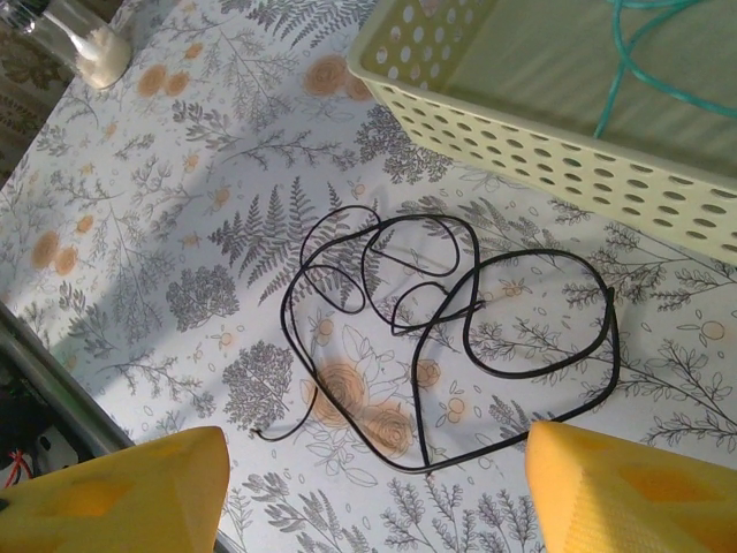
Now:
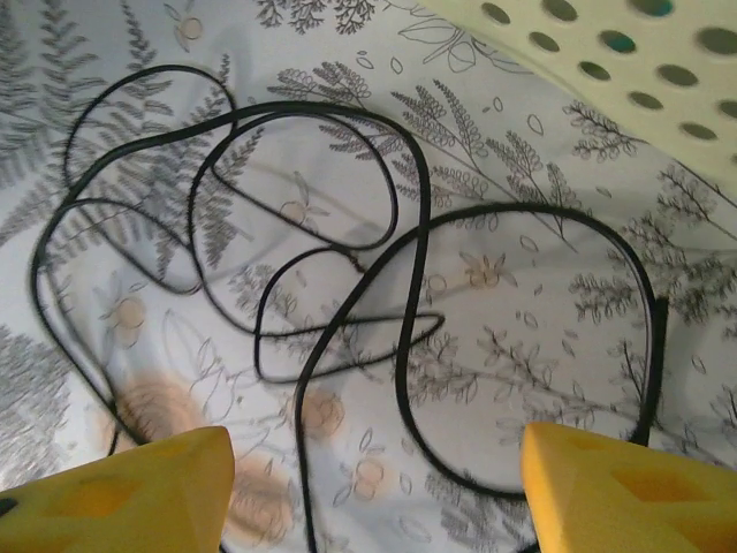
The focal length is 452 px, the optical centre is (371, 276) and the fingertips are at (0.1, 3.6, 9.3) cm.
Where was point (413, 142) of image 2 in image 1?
[469, 227]
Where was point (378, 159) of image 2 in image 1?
[452, 237]
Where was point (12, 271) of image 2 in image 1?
[269, 311]
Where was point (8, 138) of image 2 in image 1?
[271, 248]
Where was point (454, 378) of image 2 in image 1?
[501, 347]
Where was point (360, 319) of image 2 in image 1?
[446, 319]
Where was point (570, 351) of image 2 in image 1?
[567, 326]
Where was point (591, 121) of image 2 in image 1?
[563, 206]
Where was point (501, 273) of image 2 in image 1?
[522, 287]
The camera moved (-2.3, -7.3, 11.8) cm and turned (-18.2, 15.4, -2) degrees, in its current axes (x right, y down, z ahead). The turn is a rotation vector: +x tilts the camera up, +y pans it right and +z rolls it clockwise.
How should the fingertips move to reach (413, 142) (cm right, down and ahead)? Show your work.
Same point in image 1: (469, 227)
Lens distortion: small
With the camera's turn undone = (469, 227) rotated by (18.2, -15.4, 2) degrees = (353, 75)
Shift in y = 75 - 142 = -67 px
Pixels from centre = 75 - 276 = -201 px
Depth = (focal length * move down - pixels from centre * move ahead) / shift = (452 * (-7.3) - (-201) * 11.8) / (-67) = (-3299.6 - (-2371.8)) / (-67) = -927.8 / (-67) = 13.8 cm
Right of the camera = (x - centre x) * depth / focal length = (413 - 371) * 13.8 / 452 = 1.3 cm
Down from the camera = (y - centre y) * depth / focal length = (142 - 276) * 13.8 / 452 = -4.1 cm
From the fingertips = (right, down, depth) - fingertips = (1.3, -4.1, 13.8) - (0.1, 3.6, 9.3) = (1.2, -7.7, 4.5) cm
If I closed now, would that point be between the fingertips? no
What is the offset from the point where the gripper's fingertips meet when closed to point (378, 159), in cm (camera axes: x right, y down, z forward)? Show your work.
Same point in image 1: (452, 237)
Lens distortion: small
With the camera's turn undone = (452, 237) rotated by (18.2, -15.4, 2) degrees = (334, 85)
Shift in y = 85 - 159 = -74 px
Pixels from centre = 85 - 276 = -191 px
Depth = (focal length * move down - pixels from centre * move ahead) / shift = (452 * (-7.3) - (-191) * 11.8) / (-74) = (-3299.6 - (-2253.8)) / (-74) = -1045.8 / (-74) = 14.1 cm
Right of the camera = (x - centre x) * depth / focal length = (378 - 371) * 14.1 / 452 = 0.2 cm
Down from the camera = (y - centre y) * depth / focal length = (159 - 276) * 14.1 / 452 = -3.6 cm
From the fingertips = (right, down, depth) - fingertips = (0.2, -3.6, 14.1) - (0.1, 3.6, 9.3) = (0.1, -7.2, 4.8) cm
If I closed now, would that point be between the fingertips? no
